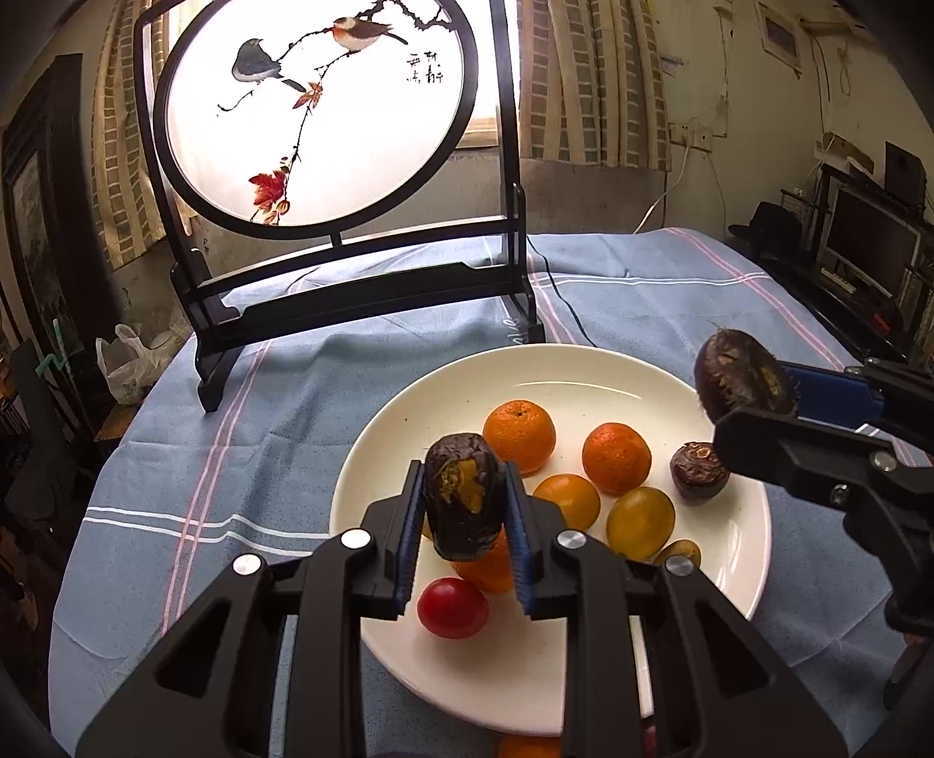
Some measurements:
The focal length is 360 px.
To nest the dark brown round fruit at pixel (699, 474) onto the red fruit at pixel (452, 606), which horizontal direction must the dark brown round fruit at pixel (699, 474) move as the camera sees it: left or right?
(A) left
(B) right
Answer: A
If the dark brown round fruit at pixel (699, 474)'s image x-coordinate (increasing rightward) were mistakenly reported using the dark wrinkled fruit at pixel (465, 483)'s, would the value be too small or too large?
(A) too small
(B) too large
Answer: A
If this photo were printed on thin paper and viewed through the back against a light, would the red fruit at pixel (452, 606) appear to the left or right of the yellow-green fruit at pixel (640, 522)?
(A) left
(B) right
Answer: B
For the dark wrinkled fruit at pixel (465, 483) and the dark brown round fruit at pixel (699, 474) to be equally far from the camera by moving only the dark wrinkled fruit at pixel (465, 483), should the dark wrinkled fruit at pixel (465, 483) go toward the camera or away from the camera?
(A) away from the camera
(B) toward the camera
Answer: A
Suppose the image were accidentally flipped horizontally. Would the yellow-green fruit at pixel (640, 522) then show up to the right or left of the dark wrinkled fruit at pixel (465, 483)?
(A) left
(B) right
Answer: A
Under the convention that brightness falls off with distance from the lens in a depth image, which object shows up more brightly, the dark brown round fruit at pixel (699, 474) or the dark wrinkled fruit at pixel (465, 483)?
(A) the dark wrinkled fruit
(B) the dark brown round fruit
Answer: A
